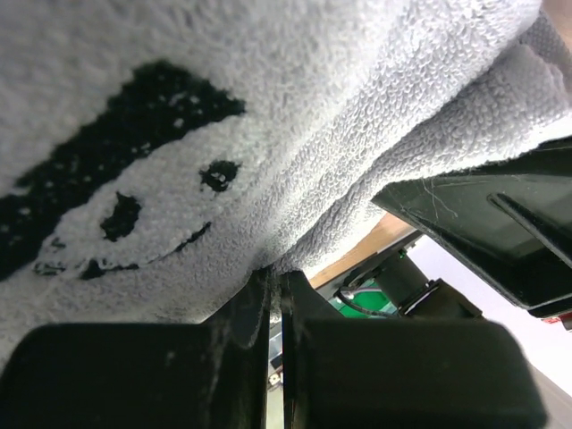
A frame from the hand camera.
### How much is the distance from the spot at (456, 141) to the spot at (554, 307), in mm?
approximately 78 mm

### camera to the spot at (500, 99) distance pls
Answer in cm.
approximately 9.0 cm

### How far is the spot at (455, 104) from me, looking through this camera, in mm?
approximately 96 mm

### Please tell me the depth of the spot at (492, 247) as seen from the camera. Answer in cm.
approximately 12.7 cm

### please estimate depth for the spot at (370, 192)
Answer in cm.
approximately 11.4 cm

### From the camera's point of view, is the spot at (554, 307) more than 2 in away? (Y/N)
Y

